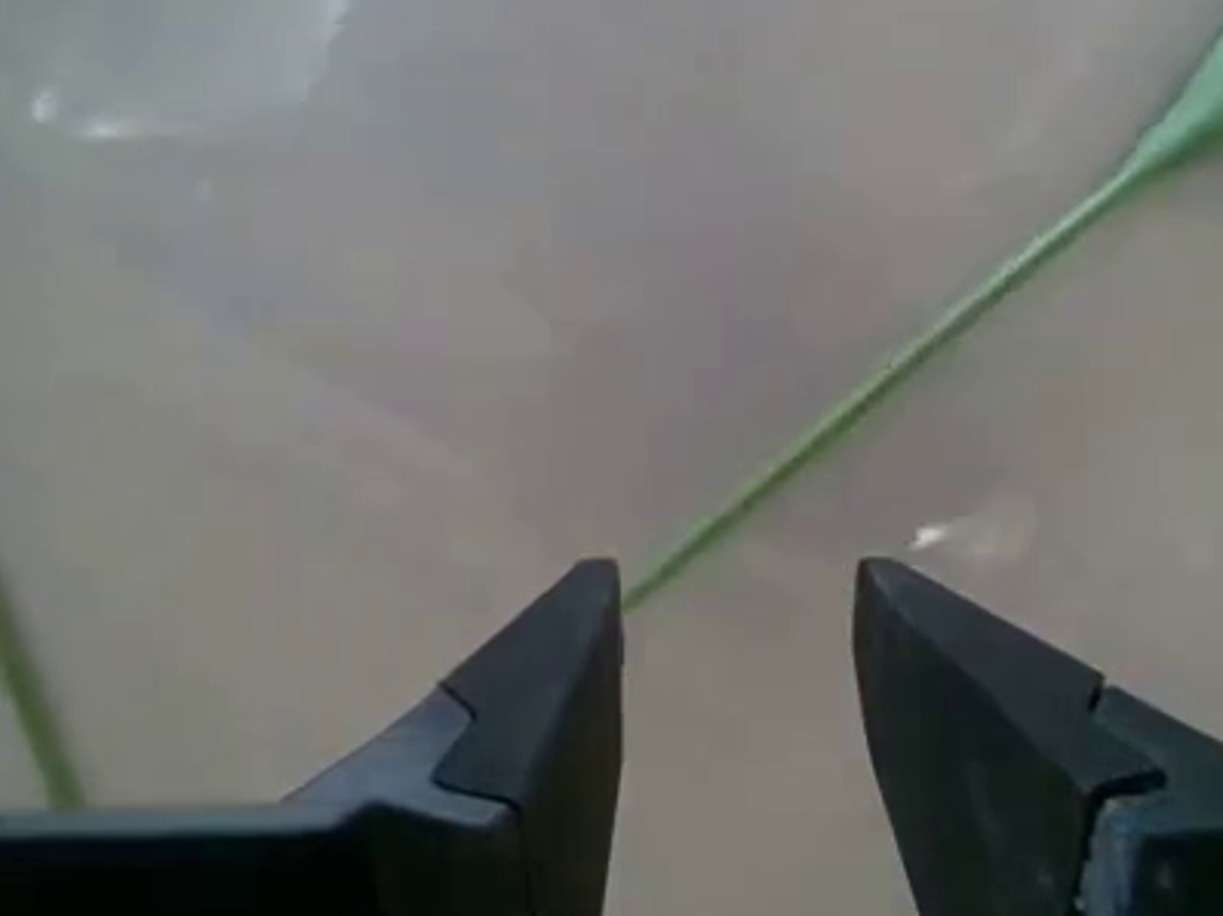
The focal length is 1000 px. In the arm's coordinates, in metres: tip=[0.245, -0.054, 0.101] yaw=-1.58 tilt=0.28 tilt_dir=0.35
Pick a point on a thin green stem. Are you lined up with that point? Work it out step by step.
Thin green stem: pixel (874, 391)
Spot straight below the gripper: (763, 463)
Gap right in the image ≈ 0.024 m
Gap up in the image ≈ 0.015 m
Image right, in the arm's axes = (cos(yaw), sin(yaw)) = (cos(-1.58), sin(-1.58)) = (-0.009, -1.000)
Image up, in the arm's axes = (-sin(yaw), cos(yaw)) = (1.000, -0.009)
Move = gap right · image right + gap up · image up = 0.024 · (-0.009, -1.000) + 0.015 · (1.000, -0.009) = (0.015, -0.024) m
Target = tip + move = (0.245, -0.054) + (0.015, -0.024) = (0.260, -0.078) m
Distance to move = √(0.015² + (-0.024)²) = 0.028 m
Lined up (within 0.02 m)? 0.028 ≥ 0.02, so no
